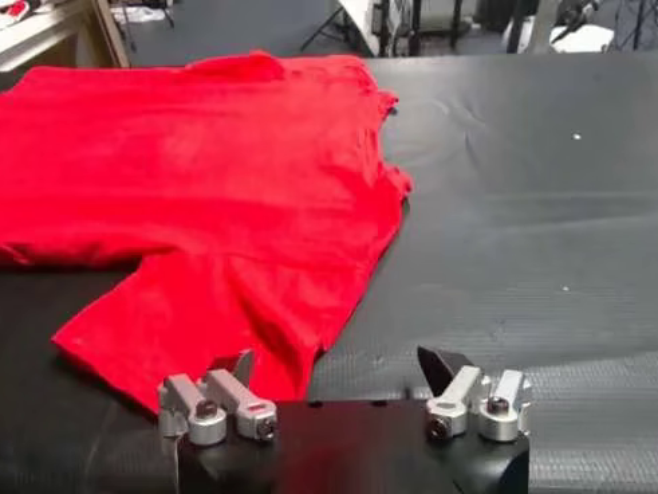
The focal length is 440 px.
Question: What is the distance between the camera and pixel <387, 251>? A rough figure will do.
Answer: 32 cm, roughly.

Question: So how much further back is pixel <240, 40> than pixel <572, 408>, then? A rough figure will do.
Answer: 325 cm farther.

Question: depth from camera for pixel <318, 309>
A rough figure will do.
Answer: The camera is 27 cm from pixel <318, 309>.

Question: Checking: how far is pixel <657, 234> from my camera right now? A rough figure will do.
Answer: Close to 33 cm.

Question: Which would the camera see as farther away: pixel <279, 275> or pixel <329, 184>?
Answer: Pixel <329, 184>, I'd say.

